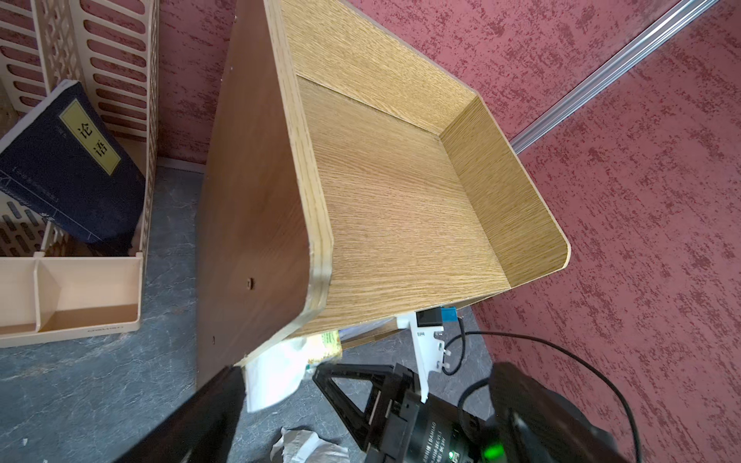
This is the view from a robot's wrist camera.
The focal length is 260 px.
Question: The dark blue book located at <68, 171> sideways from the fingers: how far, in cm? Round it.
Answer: The arm's lateral step to align the jaws with the dark blue book located at <68, 171> is 34 cm to the left.

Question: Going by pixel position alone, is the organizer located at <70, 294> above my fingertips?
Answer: Yes.

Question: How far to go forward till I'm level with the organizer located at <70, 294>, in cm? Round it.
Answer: In the pointing direction, the distance still to close between the jaws and the organizer located at <70, 294> is 20 cm.

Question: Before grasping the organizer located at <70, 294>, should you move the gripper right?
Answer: No.

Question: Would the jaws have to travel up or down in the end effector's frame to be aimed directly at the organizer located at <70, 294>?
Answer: In the end effector's frame, the vertical direction toward the organizer located at <70, 294> is down.

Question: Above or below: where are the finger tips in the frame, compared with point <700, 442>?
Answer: In the frame, the finger tips are above point <700, 442>.

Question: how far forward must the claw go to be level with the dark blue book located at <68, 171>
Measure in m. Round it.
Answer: The remaining forward travel before the fingers are even with the dark blue book located at <68, 171> is 0.23 m.

